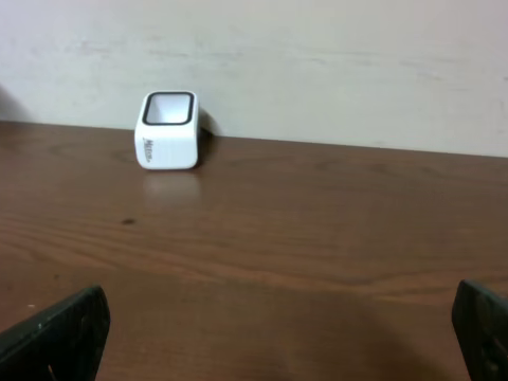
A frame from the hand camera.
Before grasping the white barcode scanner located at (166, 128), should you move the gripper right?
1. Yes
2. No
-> 2
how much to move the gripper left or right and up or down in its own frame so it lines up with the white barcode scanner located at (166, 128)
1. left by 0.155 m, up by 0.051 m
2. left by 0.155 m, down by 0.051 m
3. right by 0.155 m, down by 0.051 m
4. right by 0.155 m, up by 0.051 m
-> 2
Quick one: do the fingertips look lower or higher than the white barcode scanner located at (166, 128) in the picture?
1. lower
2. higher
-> 1
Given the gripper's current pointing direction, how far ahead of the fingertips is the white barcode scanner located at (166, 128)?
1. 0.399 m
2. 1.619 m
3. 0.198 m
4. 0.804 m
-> 1
